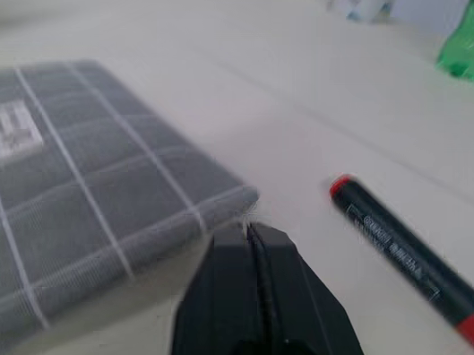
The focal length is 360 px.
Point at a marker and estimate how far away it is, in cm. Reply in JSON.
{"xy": [452, 296], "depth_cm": 16.8}
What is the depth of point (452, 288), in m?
0.169
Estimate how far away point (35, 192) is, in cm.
16.6
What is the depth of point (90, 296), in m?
0.140
